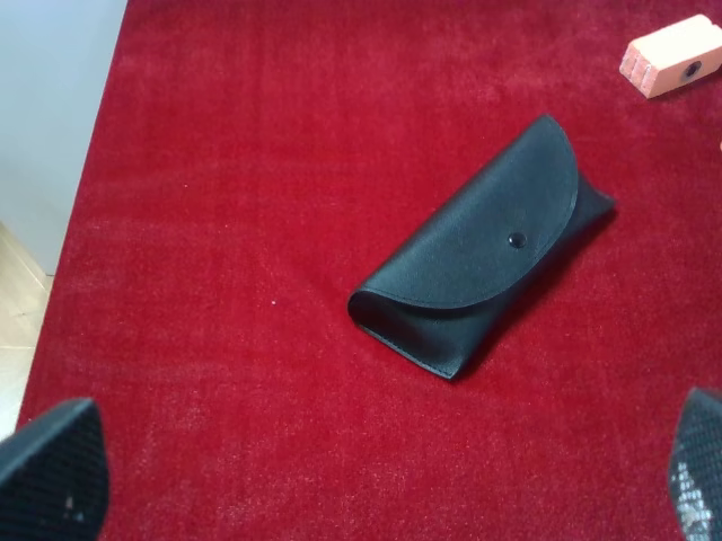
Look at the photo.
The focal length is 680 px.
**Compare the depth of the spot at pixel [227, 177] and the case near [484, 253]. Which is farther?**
The more distant is the spot at pixel [227, 177].

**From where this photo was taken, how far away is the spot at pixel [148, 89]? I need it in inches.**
19.6 inches from the camera.

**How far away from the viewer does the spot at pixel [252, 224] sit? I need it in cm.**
About 43.4 centimeters from the camera.

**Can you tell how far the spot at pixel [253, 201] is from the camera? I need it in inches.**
It's about 17.5 inches away.

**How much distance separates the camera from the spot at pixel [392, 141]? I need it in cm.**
Roughly 46.8 centimeters.

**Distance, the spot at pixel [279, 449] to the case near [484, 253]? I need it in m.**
My estimate is 0.153 meters.

